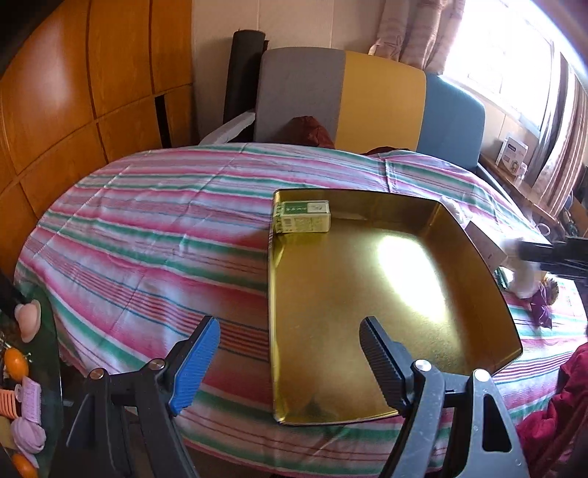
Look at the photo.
Operator: I need to know: is the point at 238,163 over 0.26 m from the camera?
Robot: yep
Operator: distance camera the point at 193,284
A rough figure will do.
Robot: approximately 0.25 m
Operator: In terms of depth, which comes first from the camera: the point at 206,199 or the point at 140,148?
Robot: the point at 206,199
Operator: Could you estimate how far the point at 449,118 is from the camera? A rough figure will do.
Robot: approximately 0.69 m
Operator: How far back from the lens is the point at 455,112? A rough figure will do.
Robot: approximately 0.67 m
